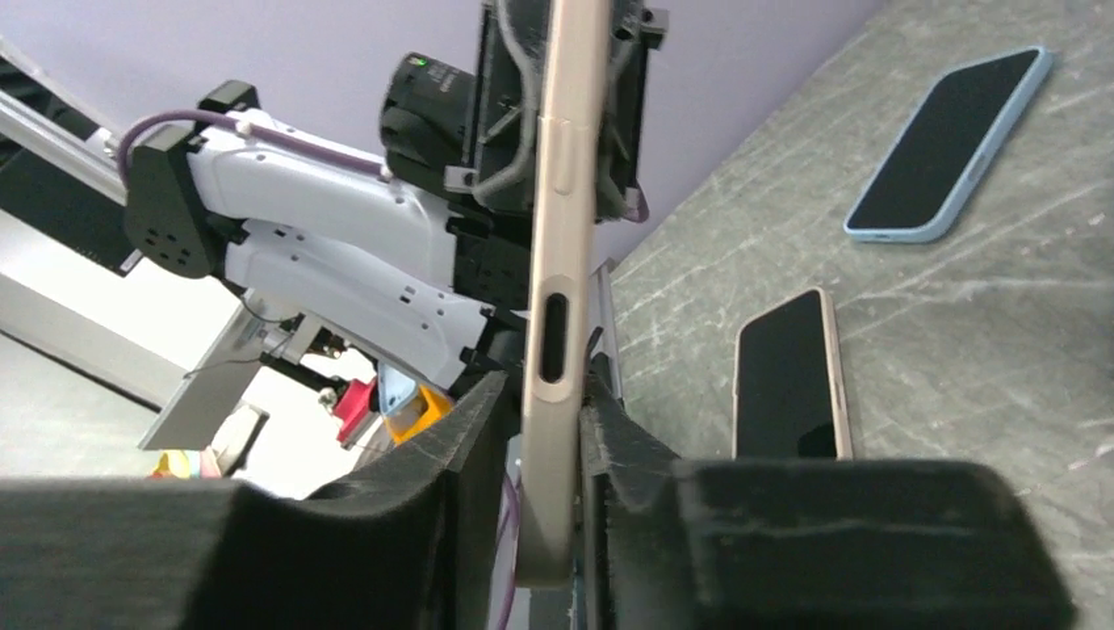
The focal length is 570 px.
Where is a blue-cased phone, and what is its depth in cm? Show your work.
Pixel: (949, 142)
Edge pixels: (885, 242), (1010, 54)
Size in pixels = √((1010 − 885)² + (242 − 54)²) = 226 px
True size ≈ 15.2 cm
Depth = focal length × true size ÷ size in pixels = 570 × 15.2 ÷ 226 = 38.3 cm
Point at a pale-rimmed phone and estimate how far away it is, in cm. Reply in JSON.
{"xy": [787, 374], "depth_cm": 37.0}
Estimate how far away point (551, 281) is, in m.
0.120
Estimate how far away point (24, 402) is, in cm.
258.9
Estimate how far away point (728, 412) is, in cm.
41.1
